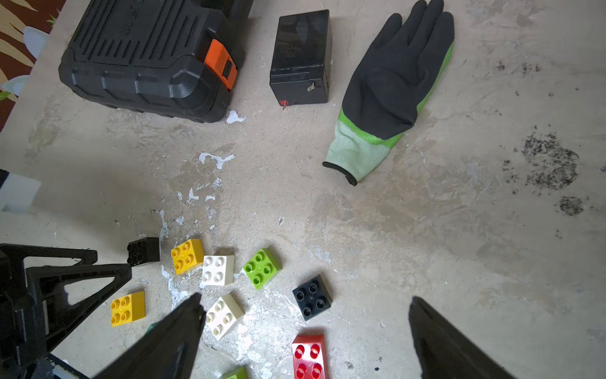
Measured from the fingertips in the gripper frame, the dark speckled stain at (551, 164) lies 25.9 cm to the right, 1.0 cm up and 14.9 cm forward.
